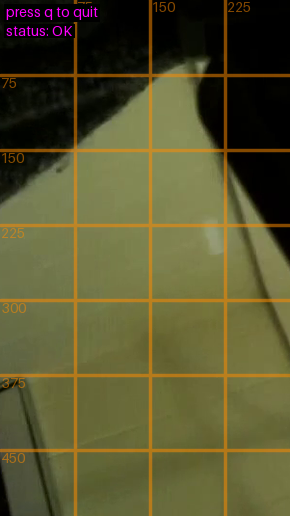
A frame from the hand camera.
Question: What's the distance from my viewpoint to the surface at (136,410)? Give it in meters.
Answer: 1.26 meters

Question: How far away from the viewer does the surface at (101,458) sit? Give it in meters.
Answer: 1.24 meters

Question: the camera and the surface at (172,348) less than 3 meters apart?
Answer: yes

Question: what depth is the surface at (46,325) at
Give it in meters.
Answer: 1.14 meters

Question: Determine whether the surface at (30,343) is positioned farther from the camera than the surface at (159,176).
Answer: yes

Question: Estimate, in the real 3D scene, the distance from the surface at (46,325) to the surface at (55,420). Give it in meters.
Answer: 0.22 meters

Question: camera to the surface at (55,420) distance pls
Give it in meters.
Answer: 1.28 meters

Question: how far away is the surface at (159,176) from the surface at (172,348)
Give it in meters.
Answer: 0.47 meters

